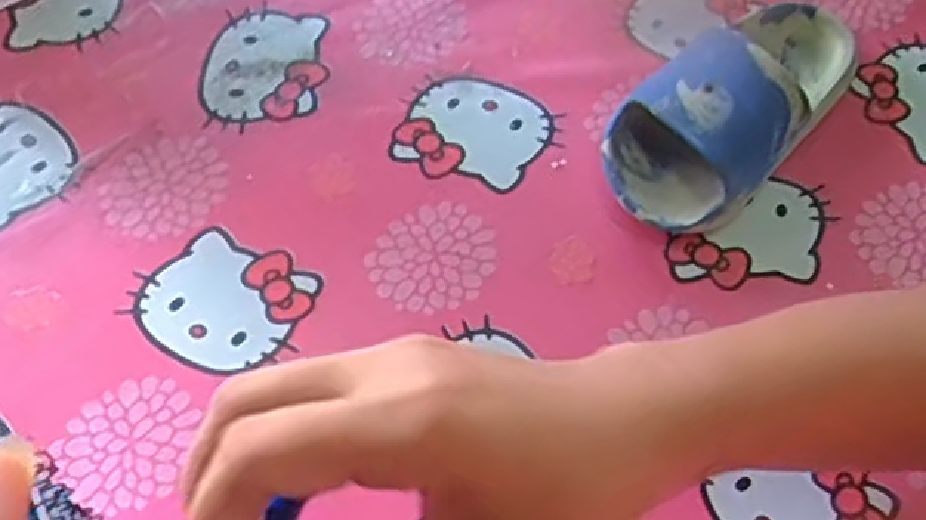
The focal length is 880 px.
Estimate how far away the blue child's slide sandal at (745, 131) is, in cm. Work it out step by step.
Edge pixels: (829, 12), (628, 213)
Real size ≈ 15.3 cm
Size in the image = √((829 − 628)² + (213 − 12)²) = 284 px
Depth = focal length × real size ÷ size in the image = 880 × 15.3 ÷ 284 = 47.4 cm
